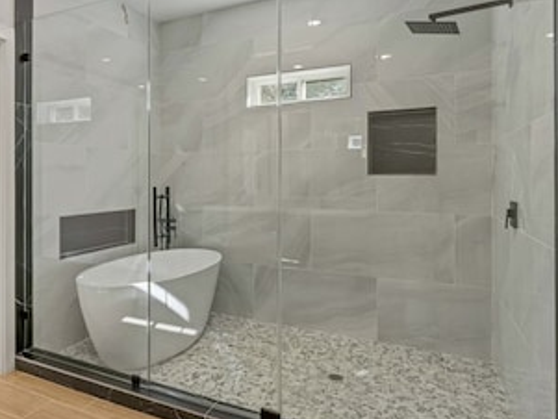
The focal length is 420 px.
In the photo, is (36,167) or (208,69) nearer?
(36,167)

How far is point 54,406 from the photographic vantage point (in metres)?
2.02

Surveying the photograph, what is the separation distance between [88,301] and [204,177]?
1.29 m

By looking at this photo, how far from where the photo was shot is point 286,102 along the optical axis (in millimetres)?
3064

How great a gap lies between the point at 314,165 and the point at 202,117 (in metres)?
0.94

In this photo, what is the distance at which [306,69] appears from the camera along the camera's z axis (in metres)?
2.98

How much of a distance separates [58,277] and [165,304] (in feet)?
2.49

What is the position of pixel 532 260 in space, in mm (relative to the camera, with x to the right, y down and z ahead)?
(973, 189, 1915)

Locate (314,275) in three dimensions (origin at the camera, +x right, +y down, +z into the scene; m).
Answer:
(0.20, 0.46, 3.13)

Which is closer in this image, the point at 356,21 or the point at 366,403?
the point at 366,403

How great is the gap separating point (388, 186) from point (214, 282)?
1.42 metres

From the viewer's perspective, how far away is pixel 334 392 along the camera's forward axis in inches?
94.6

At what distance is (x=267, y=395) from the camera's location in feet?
7.48

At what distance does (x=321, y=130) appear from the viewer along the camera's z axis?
303 cm

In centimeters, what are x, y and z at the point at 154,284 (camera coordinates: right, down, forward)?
(-87, 50, 274)

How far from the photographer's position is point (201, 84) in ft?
10.4

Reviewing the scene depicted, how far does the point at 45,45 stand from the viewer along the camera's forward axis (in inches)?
95.3

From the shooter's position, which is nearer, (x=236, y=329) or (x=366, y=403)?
(x=366, y=403)

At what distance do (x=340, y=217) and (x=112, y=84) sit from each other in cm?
193

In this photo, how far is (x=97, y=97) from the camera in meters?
2.81

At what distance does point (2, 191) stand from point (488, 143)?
290cm
